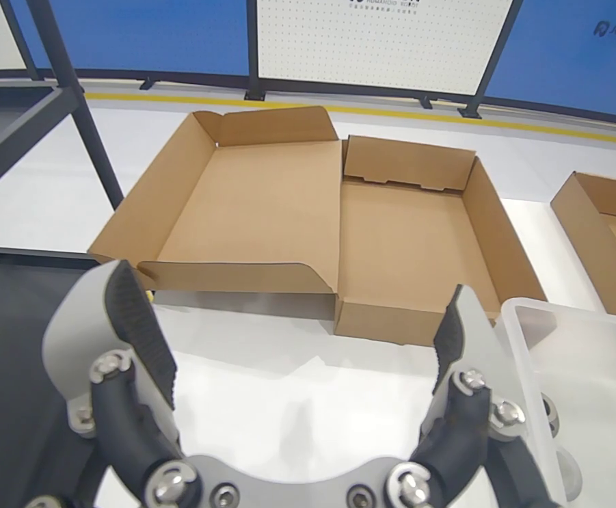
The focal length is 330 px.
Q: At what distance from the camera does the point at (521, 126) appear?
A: 2.25 meters
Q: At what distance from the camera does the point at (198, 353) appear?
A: 0.33 meters
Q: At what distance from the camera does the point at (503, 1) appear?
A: 1.79 meters
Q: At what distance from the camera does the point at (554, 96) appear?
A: 2.17 meters
